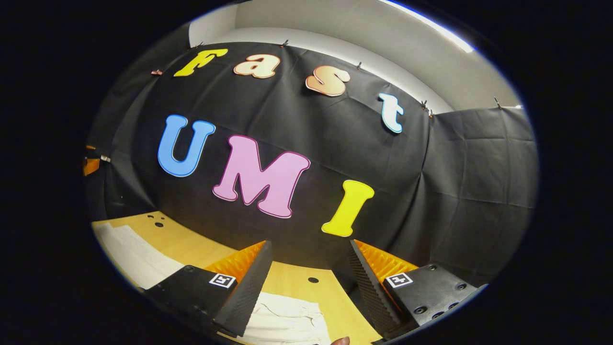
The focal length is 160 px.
straight-line distance the surface at (298, 264) to the surface at (433, 136) ... 127.9 centimetres
depth to the surface at (302, 129) ... 65.9 centimetres
the surface at (424, 96) to the surface at (276, 196) straight line ... 150.3 centimetres
the surface at (276, 196) camera distance ... 65.7 centimetres
which nearer the surface at (211, 135) or the surface at (424, 96) ... The surface at (211, 135)
the surface at (298, 264) depth from viewpoint ... 70.8 centimetres
depth reading for the surface at (176, 181) ... 57.7 centimetres
